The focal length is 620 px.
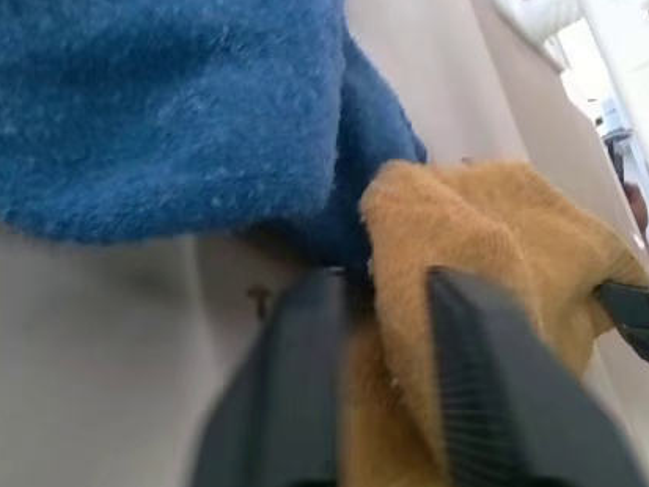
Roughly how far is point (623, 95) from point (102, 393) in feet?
1.205

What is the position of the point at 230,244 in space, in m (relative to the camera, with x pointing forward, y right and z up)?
(0.135, -0.020, 0.000)

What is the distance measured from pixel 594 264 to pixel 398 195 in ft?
0.383

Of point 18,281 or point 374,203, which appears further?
point 374,203

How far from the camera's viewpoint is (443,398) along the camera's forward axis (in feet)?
0.279

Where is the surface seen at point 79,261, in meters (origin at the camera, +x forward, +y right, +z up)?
(0.103, -0.041, -0.003)

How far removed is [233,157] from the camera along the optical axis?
0.331 ft

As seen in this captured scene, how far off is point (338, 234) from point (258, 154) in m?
0.054

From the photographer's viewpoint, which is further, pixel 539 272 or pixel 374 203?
pixel 539 272

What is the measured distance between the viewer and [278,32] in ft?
0.409

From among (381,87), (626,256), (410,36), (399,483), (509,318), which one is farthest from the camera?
(410,36)

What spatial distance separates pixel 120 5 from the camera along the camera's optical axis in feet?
0.356

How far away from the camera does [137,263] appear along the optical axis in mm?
113

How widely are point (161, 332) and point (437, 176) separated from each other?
0.101 meters

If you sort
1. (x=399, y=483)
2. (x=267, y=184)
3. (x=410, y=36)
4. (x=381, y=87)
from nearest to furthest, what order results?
(x=267, y=184), (x=399, y=483), (x=381, y=87), (x=410, y=36)

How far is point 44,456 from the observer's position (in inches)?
3.31

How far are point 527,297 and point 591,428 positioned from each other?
0.076 meters

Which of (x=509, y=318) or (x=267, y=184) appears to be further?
(x=267, y=184)

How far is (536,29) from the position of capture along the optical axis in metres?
0.496

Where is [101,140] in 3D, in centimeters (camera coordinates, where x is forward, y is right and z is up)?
(10.3, -3.7, 1.7)

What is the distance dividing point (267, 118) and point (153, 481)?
0.063 m

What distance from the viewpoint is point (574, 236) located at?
0.214 metres

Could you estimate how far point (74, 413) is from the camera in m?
0.090
